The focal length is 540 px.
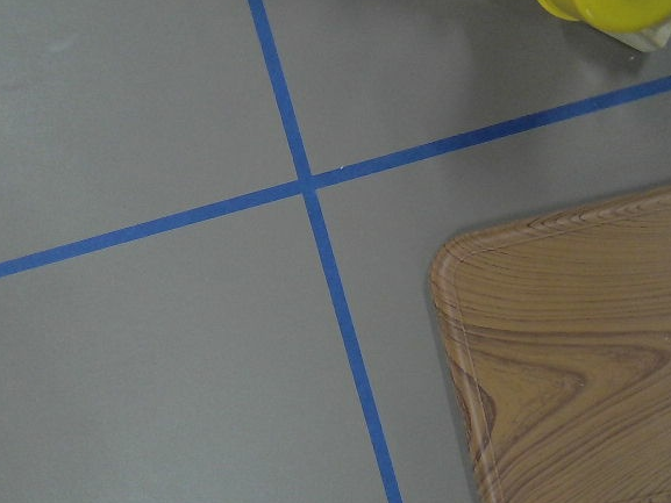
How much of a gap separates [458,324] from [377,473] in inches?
4.92

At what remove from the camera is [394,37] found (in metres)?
0.379

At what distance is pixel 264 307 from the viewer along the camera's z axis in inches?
15.25

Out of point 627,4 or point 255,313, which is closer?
point 627,4

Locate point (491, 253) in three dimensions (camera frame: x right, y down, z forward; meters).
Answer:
(0.106, 0.002, 0.369)

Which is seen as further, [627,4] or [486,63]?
[486,63]

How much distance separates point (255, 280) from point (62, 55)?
212 mm

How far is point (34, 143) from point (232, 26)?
0.543ft

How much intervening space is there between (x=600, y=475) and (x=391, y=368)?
0.160 meters

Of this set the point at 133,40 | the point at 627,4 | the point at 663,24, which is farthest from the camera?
the point at 133,40

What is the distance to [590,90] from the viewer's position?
0.378 meters

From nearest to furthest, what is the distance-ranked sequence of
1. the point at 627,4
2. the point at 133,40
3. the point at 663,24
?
the point at 627,4 → the point at 663,24 → the point at 133,40

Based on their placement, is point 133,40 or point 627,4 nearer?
point 627,4

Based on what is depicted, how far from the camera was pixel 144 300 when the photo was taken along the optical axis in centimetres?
38.9

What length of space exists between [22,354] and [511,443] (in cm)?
35.7

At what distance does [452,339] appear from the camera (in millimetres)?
374

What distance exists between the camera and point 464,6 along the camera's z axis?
14.86 inches

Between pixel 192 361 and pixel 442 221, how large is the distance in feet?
0.677

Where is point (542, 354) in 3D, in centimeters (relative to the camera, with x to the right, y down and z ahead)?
(14.1, 7.1, 37.1)

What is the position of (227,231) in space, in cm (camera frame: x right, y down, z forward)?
(-7.8, -1.4, 38.6)

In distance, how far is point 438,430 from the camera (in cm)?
38.8

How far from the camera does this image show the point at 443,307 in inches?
14.69

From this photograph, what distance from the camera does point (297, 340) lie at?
0.388m
